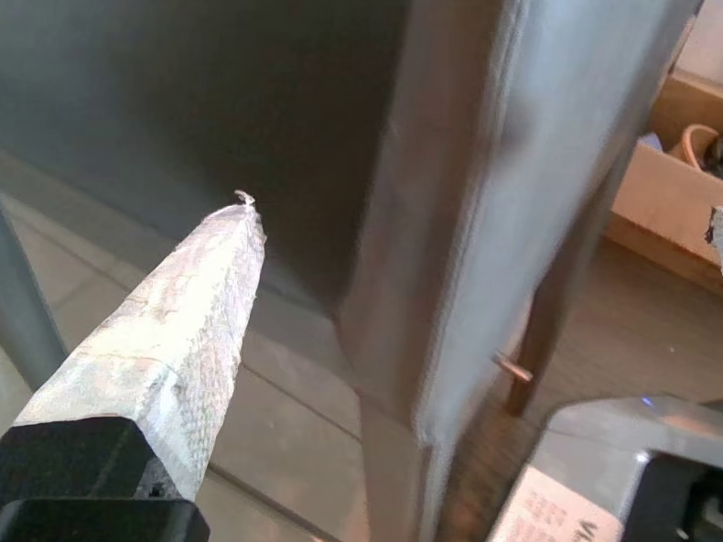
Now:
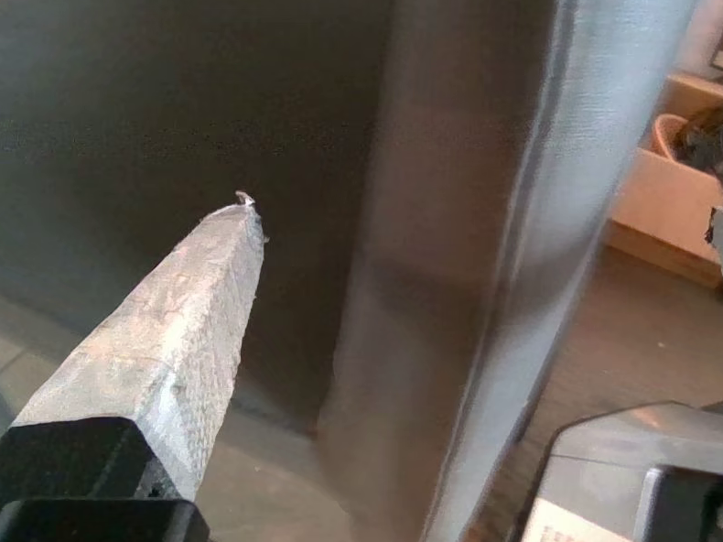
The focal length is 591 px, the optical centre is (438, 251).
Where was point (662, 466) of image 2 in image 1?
[650, 450]
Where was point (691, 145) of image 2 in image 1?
[720, 157]
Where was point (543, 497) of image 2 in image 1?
[531, 466]
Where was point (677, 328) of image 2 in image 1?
[689, 334]
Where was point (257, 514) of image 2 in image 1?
[266, 466]
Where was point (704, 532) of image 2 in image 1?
[687, 520]
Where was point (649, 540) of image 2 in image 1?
[630, 517]
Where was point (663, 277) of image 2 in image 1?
[681, 285]
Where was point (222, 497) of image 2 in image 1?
[236, 447]
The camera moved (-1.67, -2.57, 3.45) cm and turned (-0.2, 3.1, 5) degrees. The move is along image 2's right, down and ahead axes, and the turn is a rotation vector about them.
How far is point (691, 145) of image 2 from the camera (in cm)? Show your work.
Same point in image 1: (720, 157)
Lens distortion: small
Corrected for the turn = (720, 157) rotated by (0.2, -3.1, -5) degrees = (673, 135)
Parallax in x = 673 − 691 = -18 px
Pixels from centre = 673 − 438 = 235 px
Depth = (focal length × move right − pixels from centre × move ahead) ÷ parallax = (591 × (-1.67) − 235 × 3.45) ÷ (-18) = (-986.97 − 810.75) ÷ (-18) = -1797.72 ÷ (-18) = 99.9 cm
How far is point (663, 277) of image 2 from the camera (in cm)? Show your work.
Same point in image 1: (681, 285)
Lens distortion: small
Corrected for the turn = (681, 285) rotated by (0.2, -3.1, -5) degrees = (646, 263)
Parallax in x = 646 − 663 = -17 px
Pixels from centre = 646 − 438 = 208 px
Depth = (focal length × move right − pixels from centre × move ahead) ÷ parallax = (591 × (-1.67) − 208 × 3.45) ÷ (-17) = (-986.97 − 717.6) ÷ (-17) = -1704.57 ÷ (-17) = 100.3 cm
